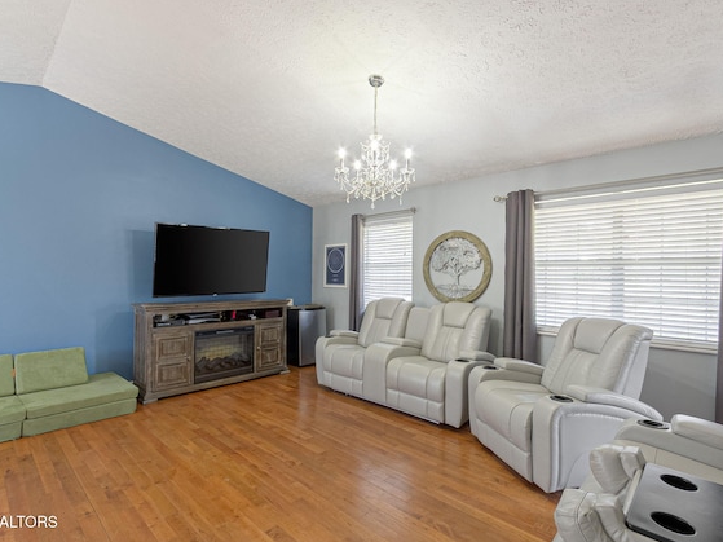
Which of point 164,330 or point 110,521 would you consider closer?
point 110,521

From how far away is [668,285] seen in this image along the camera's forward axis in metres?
3.23

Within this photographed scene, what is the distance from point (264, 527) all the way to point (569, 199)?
148 inches

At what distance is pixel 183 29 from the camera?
2.58 meters

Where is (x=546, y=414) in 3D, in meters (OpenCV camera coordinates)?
(1.15, 0.90, 2.36)

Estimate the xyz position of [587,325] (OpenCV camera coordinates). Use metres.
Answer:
(1.81, 0.44, 3.04)

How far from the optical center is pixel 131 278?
4281mm

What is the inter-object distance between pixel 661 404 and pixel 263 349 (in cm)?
419

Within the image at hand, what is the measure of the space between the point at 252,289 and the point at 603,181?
162 inches

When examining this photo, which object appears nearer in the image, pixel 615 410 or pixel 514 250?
pixel 615 410

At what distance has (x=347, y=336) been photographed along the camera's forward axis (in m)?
4.74

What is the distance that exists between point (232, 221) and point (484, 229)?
331 cm

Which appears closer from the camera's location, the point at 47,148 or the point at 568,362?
the point at 568,362

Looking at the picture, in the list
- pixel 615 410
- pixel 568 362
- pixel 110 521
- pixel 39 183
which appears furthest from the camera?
pixel 39 183

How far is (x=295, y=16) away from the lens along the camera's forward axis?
7.64ft

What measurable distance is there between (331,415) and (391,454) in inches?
36.2

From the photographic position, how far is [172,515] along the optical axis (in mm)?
2087

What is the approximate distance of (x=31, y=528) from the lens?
1.95m

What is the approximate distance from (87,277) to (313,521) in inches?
140

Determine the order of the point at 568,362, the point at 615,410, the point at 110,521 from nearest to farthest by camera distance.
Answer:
the point at 110,521, the point at 615,410, the point at 568,362

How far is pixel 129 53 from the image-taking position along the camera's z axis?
9.63 feet

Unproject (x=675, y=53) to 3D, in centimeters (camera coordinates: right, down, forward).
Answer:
(183, -127, 223)

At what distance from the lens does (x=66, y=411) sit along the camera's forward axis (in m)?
3.24
